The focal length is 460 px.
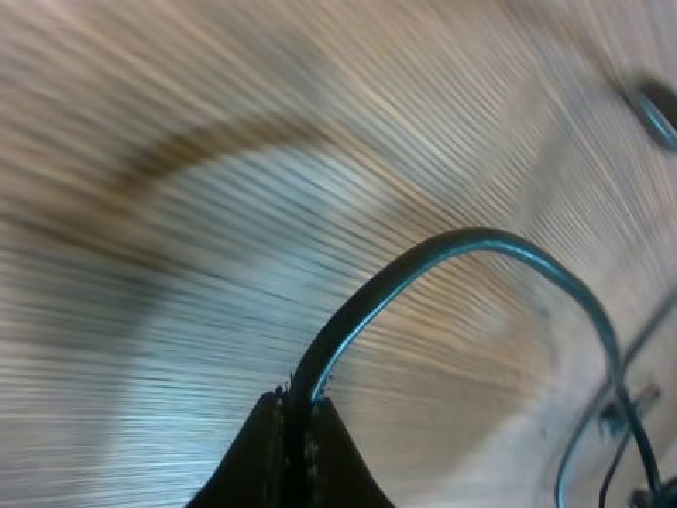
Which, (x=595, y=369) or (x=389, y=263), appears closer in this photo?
(x=389, y=263)

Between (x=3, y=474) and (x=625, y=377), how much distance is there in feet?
1.43

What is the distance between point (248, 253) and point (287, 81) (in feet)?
0.13

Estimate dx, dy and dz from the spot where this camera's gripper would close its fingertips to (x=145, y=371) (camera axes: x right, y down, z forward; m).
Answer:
(-0.036, -0.006, 0.009)

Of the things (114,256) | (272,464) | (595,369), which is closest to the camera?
(272,464)

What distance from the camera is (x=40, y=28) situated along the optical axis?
0.07 m

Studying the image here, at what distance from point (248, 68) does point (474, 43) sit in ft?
0.22

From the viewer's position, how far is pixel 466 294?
7.04 inches

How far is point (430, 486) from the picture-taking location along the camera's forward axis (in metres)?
0.24

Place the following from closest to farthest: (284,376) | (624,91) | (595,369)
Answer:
1. (284,376)
2. (624,91)
3. (595,369)

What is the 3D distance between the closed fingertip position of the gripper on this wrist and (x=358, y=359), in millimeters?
61

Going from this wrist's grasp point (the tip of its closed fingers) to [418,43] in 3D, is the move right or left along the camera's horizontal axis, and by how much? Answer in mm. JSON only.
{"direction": "right", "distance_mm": 29}

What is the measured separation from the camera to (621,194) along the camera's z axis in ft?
0.75

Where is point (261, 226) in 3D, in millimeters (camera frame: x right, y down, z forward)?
(-18, -7, 108)

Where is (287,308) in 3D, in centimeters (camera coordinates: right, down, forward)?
(-1.4, 1.5, 12.4)

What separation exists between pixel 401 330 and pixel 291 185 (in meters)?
0.08

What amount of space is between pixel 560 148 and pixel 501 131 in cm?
4.1

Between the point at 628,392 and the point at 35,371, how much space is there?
0.48 metres

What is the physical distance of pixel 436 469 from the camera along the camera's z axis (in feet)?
0.78

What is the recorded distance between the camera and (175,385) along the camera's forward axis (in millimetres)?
111

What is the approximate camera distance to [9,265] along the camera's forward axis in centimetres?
7.7

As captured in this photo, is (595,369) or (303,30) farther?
(595,369)

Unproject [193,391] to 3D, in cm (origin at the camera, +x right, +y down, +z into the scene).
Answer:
(-3.8, 3.6, 11.5)

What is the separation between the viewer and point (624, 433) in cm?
50.6

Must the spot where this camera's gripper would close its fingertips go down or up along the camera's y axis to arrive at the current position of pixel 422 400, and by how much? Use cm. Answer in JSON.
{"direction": "down", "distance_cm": 2.7}

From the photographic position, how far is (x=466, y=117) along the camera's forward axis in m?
0.14

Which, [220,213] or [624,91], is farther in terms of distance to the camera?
[624,91]
